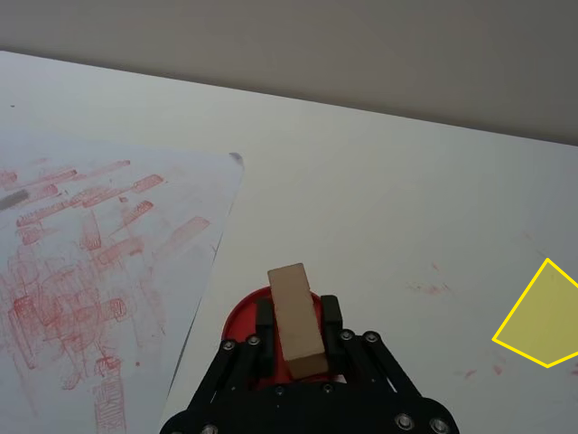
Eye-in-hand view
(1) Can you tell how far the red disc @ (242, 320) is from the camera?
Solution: 18.7 centimetres.
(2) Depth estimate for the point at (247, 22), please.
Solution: Close to 30.7 centimetres.
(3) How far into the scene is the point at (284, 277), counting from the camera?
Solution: About 17.0 centimetres.
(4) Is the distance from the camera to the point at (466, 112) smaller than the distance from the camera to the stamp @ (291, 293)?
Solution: Nope
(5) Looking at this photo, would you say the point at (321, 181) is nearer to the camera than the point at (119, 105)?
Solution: Yep
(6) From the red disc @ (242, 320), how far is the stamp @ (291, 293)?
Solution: It comes to 3.9 centimetres.
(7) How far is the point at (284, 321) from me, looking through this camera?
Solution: Roughly 15.6 centimetres from the viewpoint.
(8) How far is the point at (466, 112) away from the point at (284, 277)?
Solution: Estimated: 25.1 centimetres.
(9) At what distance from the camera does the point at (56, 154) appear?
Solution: About 28.2 centimetres from the camera.
